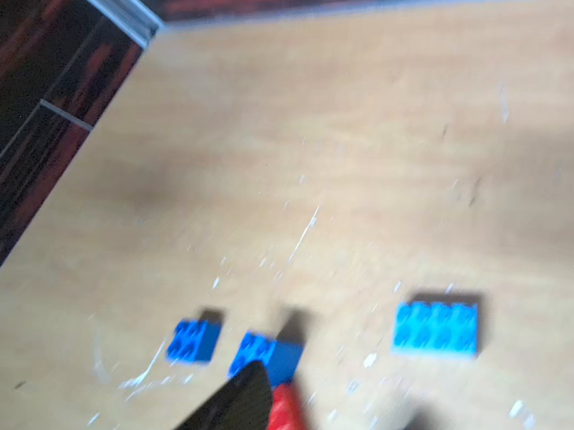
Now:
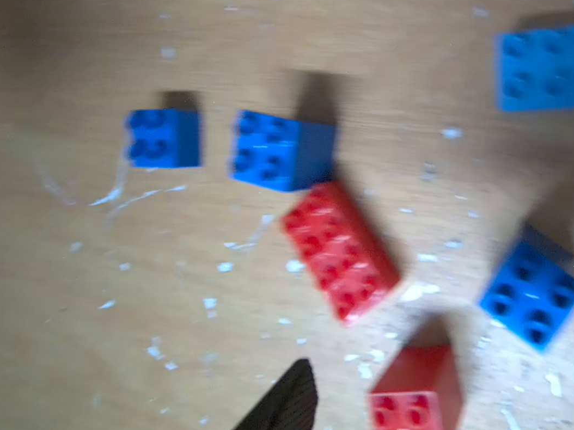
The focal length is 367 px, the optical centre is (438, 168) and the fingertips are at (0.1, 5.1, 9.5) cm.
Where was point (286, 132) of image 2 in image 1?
[269, 347]
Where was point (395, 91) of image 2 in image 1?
[342, 327]
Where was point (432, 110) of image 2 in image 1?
[361, 343]
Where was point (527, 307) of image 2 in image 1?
out of view
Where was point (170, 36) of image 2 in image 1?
[221, 272]
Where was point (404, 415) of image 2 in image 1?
out of view
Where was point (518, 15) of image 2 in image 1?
[415, 291]
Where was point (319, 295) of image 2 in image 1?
out of view
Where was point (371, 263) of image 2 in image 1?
out of view
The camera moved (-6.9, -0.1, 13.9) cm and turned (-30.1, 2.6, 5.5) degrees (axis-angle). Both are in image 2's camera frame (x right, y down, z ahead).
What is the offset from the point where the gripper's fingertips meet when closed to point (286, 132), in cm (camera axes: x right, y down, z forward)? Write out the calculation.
Same point in image 1: (269, 347)
Lens distortion: small, but non-square pixels can throw off triangulation
Depth ≈ 16.7 cm
Right of the camera ≈ -7.0 cm
Down from the camera ≈ -1.5 cm
Offset = (right, down, depth) - fingertips = (-7.0, -1.5, 16.7) - (0.1, 5.1, 9.5) = (-7.1, -6.6, 7.2) cm
Is that point where the fingertips would close? no
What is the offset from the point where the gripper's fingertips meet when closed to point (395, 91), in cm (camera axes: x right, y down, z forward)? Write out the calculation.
Same point in image 1: (342, 327)
Lens distortion: small
With the camera's turn undone = (342, 327) rotated by (30.1, -2.6, -5.5) degrees = (338, 134)
Shift in x = 338 - 395 = -57 px
Pixels from centre = 338 - 438 = -100 px
Depth = (focal length · move right - pixels from centre · move ahead) / shift = (367 · (-6.9) - (-100) · 13.9) / (-57) = (-2532.3 - (-1390)) / (-57) = -1142.3 / (-57) = 20.0 cm
Right of the camera ≈ -2.4 cm
Down from the camera ≈ -3.9 cm
Offset = (right, down, depth) - fingertips = (-2.4, -3.9, 20.0) - (0.1, 5.1, 9.5) = (-2.5, -9.0, 10.5) cm
Is that point where the fingertips would close? no
